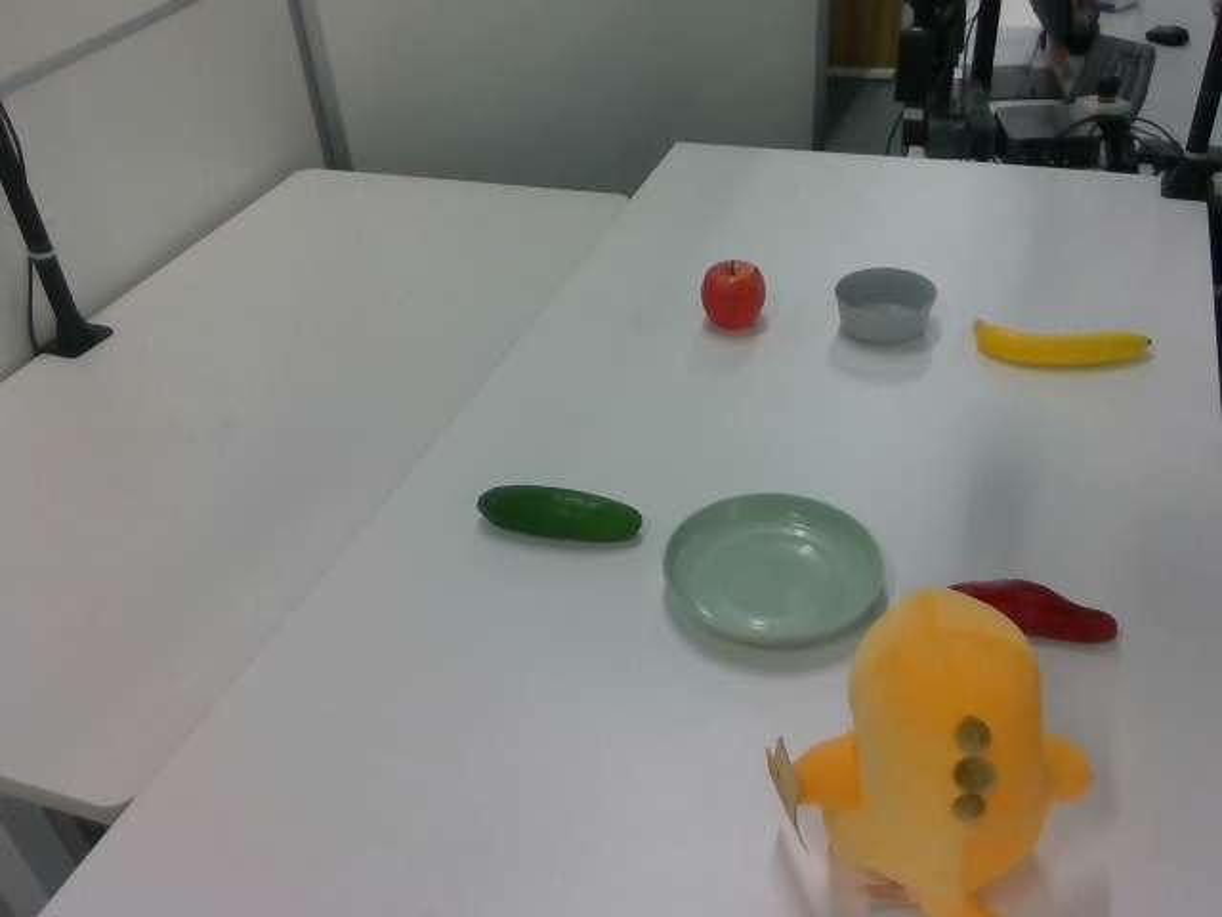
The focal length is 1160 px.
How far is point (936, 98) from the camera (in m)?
1.08
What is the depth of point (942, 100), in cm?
108.2
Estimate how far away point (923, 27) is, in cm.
97.4
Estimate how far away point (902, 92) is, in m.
0.98
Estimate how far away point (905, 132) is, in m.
1.01
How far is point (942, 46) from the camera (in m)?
0.99
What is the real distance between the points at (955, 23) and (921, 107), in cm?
8.4
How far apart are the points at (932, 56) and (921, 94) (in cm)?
4.8
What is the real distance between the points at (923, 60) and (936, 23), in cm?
4.0
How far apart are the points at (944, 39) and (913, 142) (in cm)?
8.7
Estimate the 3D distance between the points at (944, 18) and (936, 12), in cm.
2.6
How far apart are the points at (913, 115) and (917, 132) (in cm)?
1.5
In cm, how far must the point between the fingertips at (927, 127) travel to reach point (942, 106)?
4.3
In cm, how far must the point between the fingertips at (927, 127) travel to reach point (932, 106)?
4.3
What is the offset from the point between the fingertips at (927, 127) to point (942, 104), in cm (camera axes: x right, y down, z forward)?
2.1, -2.9, 2.5
